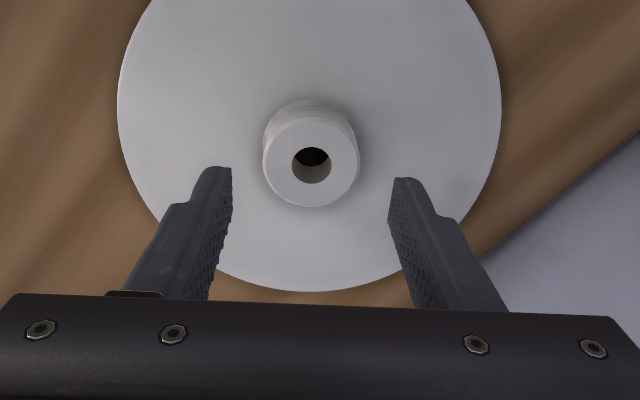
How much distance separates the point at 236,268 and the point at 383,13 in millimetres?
154

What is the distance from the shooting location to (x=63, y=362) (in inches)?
2.45

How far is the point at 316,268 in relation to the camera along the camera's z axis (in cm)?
24.3

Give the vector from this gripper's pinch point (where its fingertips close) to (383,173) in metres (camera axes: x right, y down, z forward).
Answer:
(0.035, -0.011, 0.051)

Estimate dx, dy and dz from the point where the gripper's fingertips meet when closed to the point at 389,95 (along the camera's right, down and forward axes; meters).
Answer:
(0.035, -0.047, 0.032)

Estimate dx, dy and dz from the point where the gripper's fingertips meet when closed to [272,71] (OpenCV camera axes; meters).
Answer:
(-0.018, -0.056, 0.026)

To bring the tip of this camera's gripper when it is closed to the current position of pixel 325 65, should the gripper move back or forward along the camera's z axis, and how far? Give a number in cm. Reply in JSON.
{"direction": "forward", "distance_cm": 2.5}

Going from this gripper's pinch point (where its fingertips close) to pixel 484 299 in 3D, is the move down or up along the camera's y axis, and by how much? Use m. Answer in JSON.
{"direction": "down", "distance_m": 0.026}

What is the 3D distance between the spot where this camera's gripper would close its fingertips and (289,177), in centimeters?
3.0

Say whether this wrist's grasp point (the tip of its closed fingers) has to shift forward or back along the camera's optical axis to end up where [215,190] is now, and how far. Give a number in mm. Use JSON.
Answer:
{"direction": "back", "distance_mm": 24}

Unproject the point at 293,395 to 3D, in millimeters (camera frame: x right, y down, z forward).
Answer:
(-4, 28, 60)

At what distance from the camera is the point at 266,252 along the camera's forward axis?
23.7cm

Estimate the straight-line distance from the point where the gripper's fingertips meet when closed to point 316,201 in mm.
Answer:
34

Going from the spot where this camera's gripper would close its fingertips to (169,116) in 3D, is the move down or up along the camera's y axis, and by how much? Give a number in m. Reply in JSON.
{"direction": "up", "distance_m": 0.037}

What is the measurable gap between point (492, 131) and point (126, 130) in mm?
177

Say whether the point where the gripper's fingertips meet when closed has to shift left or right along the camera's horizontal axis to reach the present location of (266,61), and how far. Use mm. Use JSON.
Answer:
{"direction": "left", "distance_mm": 21}

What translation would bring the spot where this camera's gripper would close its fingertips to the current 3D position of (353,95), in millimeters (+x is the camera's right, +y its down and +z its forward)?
(19, -46, 32)

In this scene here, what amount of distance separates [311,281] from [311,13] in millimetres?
145

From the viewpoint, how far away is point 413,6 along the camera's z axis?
0.584 feet

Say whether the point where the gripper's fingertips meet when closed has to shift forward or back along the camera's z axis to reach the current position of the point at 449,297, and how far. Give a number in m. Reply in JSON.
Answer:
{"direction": "back", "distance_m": 0.062}
